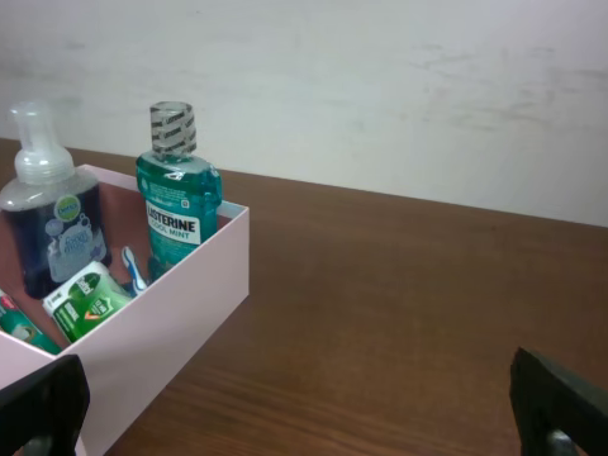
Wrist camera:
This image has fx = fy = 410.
Does the green soap packet seen at (85, 302) or pixel (392, 132) sit farther from the camera?
Options: pixel (392, 132) | the green soap packet seen at (85, 302)
Answer: pixel (392, 132)
Could you check if pixel (95, 177) is closer to the camera than 20 cm?
Options: No | Yes
Answer: No
From where this photo was taken, how far away is the teal mouthwash bottle seen at (176, 203)?
Options: 17 cm | 31 cm
Answer: 31 cm
Of the small tube seen at (15, 319) and pixel (547, 200), which is a longer way from the camera?
Options: pixel (547, 200) | the small tube seen at (15, 319)
Answer: pixel (547, 200)
Which object, pixel (13, 374) or pixel (513, 314), has more distance to the camera?
Options: pixel (13, 374) | pixel (513, 314)
Answer: pixel (513, 314)
Which has the larger distance to the camera, pixel (13, 141) or pixel (146, 51)?
Options: pixel (13, 141) | pixel (146, 51)
Answer: pixel (13, 141)
